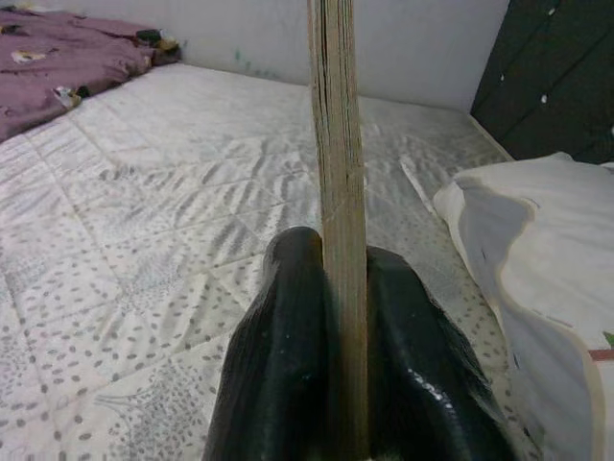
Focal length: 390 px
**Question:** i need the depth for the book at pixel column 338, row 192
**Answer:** 7.9 centimetres

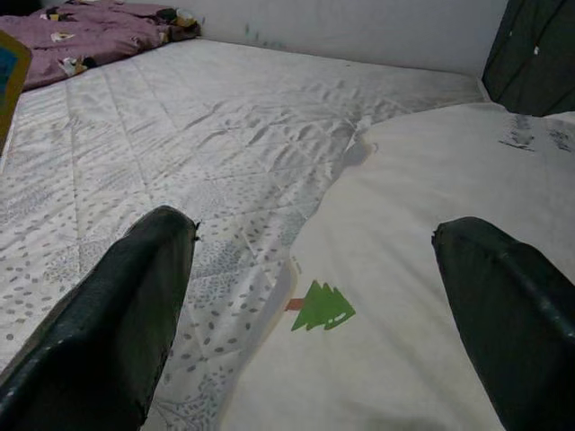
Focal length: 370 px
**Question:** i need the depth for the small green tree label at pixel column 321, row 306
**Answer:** 23.8 centimetres

